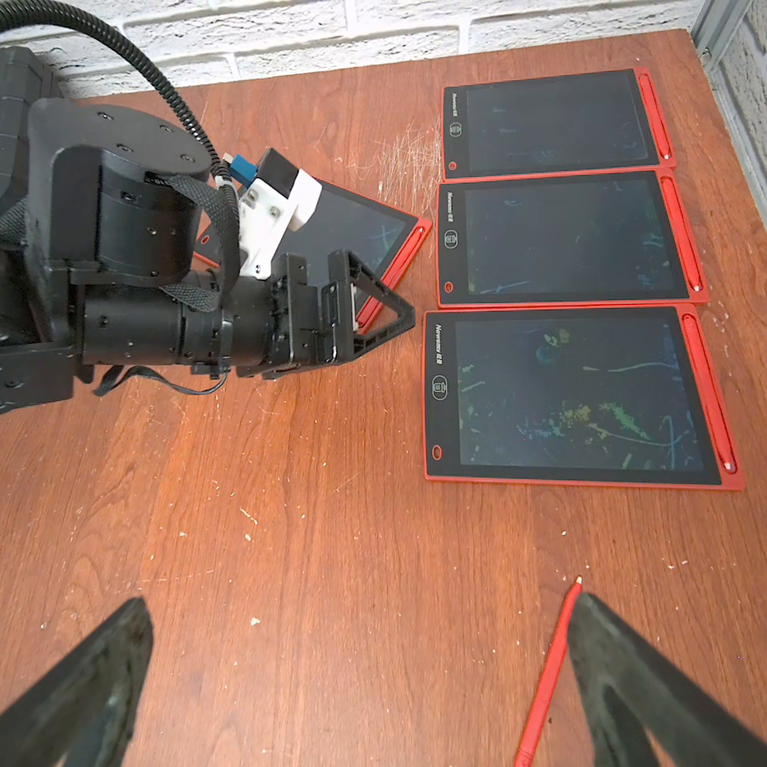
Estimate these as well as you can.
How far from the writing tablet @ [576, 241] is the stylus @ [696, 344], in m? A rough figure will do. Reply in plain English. The segment joining the stylus @ [696, 344] and the writing tablet @ [576, 241] has a length of 0.13 metres.
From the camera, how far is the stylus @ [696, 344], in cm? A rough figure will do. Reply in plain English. Measured from the camera, the stylus @ [696, 344] is 35 centimetres away.
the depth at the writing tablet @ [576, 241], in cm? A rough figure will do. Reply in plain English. Along the camera's viewing axis, the writing tablet @ [576, 241] is 40 centimetres out.
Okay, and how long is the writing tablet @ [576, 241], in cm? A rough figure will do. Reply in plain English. Based on the photo, the length of the writing tablet @ [576, 241] is estimated at 23 centimetres.
